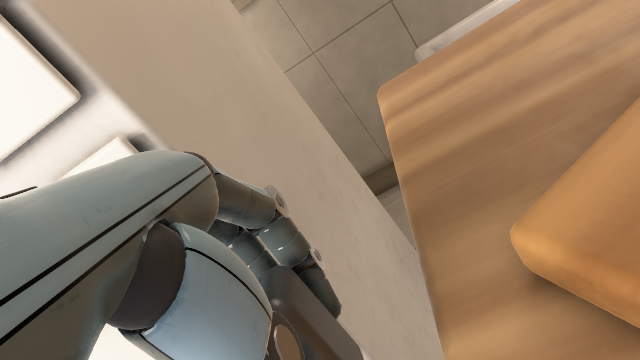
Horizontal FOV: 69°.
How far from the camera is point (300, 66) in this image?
1602mm

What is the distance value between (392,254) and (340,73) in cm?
88.9

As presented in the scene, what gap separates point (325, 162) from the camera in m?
0.81

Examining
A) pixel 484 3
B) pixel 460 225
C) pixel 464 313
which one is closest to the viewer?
pixel 464 313

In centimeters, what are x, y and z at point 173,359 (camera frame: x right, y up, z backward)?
(-3.4, -4.2, -10.8)

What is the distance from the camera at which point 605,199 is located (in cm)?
13.4

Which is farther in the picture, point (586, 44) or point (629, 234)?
point (586, 44)

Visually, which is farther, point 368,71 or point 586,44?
point 368,71

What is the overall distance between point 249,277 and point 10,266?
61 mm

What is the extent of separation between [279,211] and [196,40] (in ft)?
1.47

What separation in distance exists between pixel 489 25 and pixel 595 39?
0.09 meters

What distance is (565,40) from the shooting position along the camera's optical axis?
0.816 feet

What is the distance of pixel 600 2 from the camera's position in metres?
0.26

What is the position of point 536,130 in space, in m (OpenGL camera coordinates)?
(0.097, 0.022, -0.209)

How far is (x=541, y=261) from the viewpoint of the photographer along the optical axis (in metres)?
0.14

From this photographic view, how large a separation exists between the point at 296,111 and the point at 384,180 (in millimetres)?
1041

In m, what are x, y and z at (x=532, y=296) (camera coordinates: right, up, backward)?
(0.069, -0.038, -0.150)

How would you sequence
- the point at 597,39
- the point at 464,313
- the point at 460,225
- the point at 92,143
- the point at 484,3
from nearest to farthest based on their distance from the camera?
the point at 464,313
the point at 460,225
the point at 597,39
the point at 92,143
the point at 484,3

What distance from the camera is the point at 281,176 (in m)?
0.60

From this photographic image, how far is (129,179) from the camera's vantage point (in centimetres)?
10.7

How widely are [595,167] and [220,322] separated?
12.0cm

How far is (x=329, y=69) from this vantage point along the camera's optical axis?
1607 millimetres

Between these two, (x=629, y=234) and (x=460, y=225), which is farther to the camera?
(x=460, y=225)
